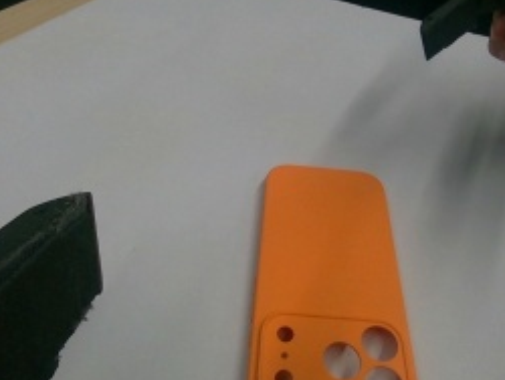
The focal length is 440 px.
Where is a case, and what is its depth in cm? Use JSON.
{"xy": [334, 288], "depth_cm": 22.1}
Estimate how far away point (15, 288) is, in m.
0.06
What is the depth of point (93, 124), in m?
0.32
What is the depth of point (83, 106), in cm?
33.1
